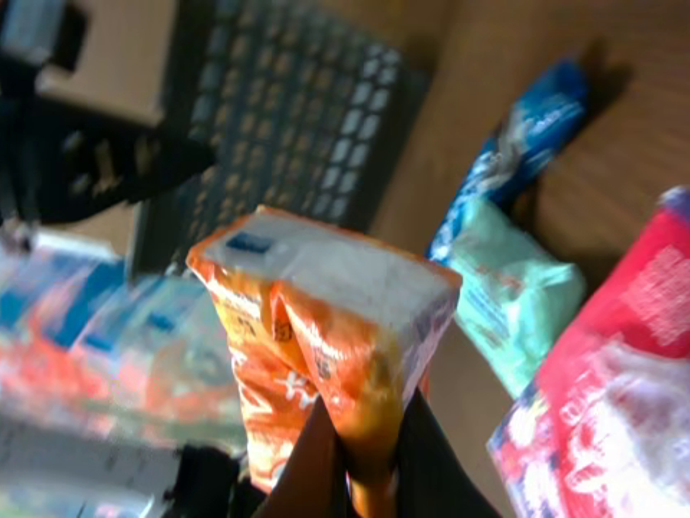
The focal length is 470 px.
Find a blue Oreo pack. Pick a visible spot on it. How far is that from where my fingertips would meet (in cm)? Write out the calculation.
Where the fingertips would meet: at (358, 428), depth ~ 9.5 cm
Blue Oreo pack: at (538, 131), depth ~ 26.4 cm
Ahead = object depth - fingertip depth = 26.4 - 9.5 = 16.9 cm
Right of the fingertips ~ 10.2 cm
Down from the fingertips ~ -10.6 cm
Straight-line distance = sqrt(ahead**2 + right**2 + down**2) = sqrt(16.9**2 + 10.2**2 + (-10.6)**2) = 22.4 cm
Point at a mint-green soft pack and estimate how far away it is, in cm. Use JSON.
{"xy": [522, 294], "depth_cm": 22.2}
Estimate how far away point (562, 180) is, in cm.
27.2
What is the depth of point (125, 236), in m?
0.994
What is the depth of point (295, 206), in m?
0.587
